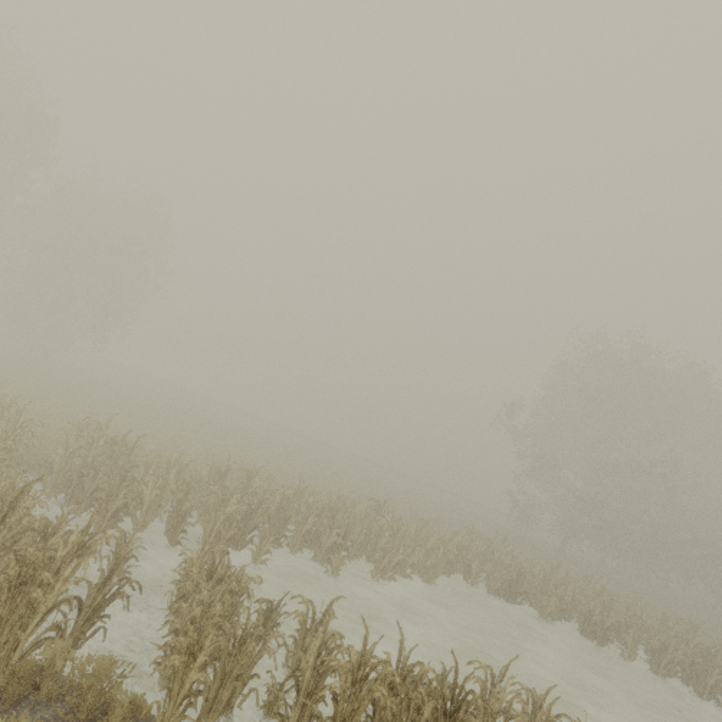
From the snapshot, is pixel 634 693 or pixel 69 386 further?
pixel 69 386

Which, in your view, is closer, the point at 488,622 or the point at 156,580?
the point at 156,580

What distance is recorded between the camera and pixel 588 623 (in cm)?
1671

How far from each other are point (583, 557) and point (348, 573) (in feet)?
98.5

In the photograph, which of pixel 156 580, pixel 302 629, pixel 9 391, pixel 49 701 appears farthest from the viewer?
pixel 9 391

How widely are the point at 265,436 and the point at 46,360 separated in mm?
17504

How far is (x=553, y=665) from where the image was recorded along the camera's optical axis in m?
14.3

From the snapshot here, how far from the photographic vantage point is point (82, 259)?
3298 cm

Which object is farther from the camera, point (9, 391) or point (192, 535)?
point (9, 391)

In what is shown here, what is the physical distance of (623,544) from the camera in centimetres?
3166

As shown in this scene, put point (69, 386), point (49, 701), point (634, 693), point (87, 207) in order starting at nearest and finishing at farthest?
point (49, 701)
point (634, 693)
point (69, 386)
point (87, 207)

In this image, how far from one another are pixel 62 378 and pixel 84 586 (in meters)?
26.7

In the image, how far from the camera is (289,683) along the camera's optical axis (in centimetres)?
789

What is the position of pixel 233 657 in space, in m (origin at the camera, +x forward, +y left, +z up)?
(6.59, 1.89, -4.43)

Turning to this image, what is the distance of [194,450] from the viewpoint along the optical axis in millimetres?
21734

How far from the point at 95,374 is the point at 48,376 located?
1154 cm

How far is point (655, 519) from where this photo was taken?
32.1 metres

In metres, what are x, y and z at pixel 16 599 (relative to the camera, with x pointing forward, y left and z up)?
(5.22, 4.00, -2.78)

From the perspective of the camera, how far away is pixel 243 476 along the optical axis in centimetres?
1576

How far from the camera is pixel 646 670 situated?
645 inches
